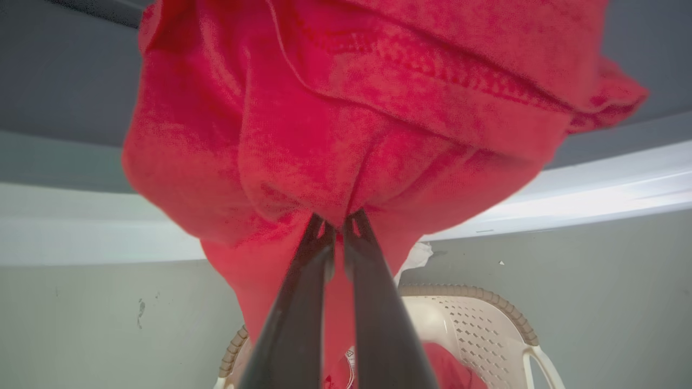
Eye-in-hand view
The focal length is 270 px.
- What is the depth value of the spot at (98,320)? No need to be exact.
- roughly 14 in
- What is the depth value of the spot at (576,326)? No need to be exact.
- roughly 15 in
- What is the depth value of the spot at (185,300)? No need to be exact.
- roughly 15 in
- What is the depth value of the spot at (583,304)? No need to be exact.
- roughly 16 in
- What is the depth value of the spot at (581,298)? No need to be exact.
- roughly 16 in
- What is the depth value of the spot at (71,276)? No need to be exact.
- roughly 15 in
